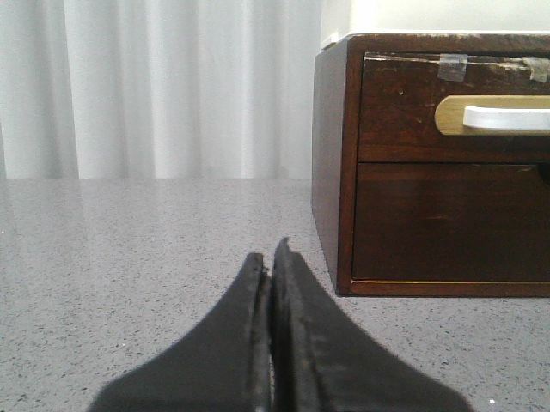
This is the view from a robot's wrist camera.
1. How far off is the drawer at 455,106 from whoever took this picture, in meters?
0.312 m
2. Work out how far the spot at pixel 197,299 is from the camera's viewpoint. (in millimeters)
351 mm
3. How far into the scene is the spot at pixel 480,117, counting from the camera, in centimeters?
29.3 cm
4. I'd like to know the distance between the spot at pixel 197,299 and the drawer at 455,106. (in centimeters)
25.3 cm
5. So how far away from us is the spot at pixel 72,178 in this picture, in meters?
0.776 m
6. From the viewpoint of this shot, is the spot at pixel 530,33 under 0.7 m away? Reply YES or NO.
YES
